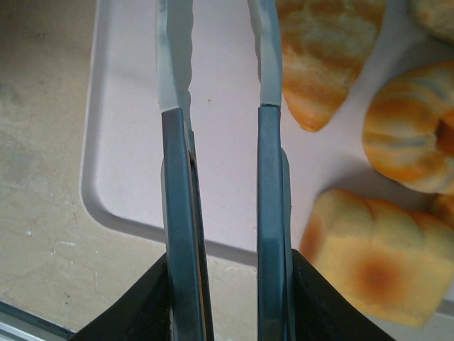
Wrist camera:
Splitting the image down the middle, would the right piece hold less or more of the pointed pastry than the left piece? More
From the camera's viewpoint, should the round bun be moved left or right to close the sideways gap to the pointed pastry? Left
Nudging the loaf sideways with fingers on its right side in the camera's view: away from the gripper or toward the gripper? Toward the gripper
If the loaf slid straight toward the gripper, which way would it move across this image, right or left? Left
Which direction in the camera image, right or left, would you advise sending the gripper so it ends up farther from the round bun? Left
